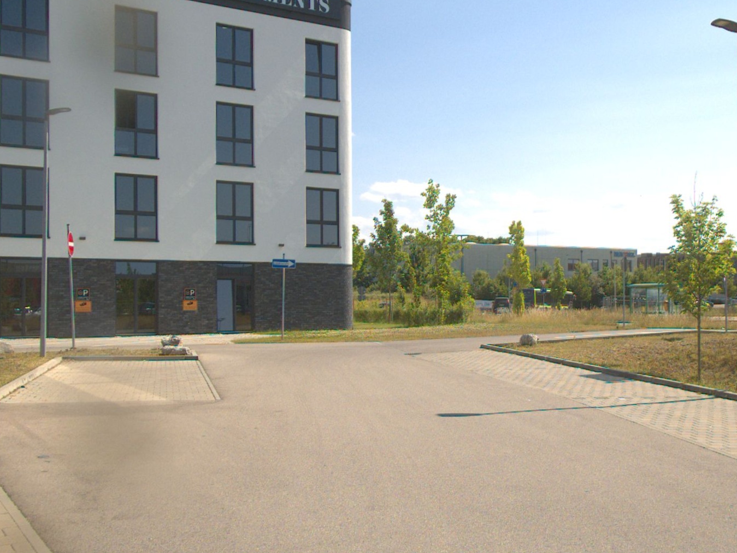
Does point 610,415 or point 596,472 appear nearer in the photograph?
point 596,472

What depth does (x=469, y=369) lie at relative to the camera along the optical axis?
19.7 m

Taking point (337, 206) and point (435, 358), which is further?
point (337, 206)

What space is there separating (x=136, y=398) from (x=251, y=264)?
24.8 meters

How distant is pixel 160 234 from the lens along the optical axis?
36400 mm

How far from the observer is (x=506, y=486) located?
23.3 ft

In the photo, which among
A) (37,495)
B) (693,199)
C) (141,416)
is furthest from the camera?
(693,199)

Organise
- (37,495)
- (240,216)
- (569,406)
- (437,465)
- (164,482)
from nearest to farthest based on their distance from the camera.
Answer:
(37,495) < (164,482) < (437,465) < (569,406) < (240,216)

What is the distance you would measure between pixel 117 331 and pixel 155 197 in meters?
5.33

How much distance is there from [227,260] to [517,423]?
28.1 metres

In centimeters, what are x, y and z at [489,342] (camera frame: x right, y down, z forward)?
(398, 208, 2892)

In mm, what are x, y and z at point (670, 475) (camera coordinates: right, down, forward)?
(2619, 1655, 7499)

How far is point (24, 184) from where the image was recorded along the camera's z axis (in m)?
34.1

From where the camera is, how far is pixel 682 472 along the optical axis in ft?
25.1

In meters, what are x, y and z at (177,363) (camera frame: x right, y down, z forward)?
(-4.53, 1.96, 21.36)

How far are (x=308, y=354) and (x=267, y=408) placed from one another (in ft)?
41.3

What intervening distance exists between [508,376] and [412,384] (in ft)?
9.97

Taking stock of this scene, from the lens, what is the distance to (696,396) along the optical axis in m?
14.0

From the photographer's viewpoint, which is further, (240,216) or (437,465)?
(240,216)

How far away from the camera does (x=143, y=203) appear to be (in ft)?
120

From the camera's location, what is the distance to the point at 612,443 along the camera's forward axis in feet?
30.3

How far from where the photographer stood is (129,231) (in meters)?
36.2

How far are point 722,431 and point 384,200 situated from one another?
40.3 meters
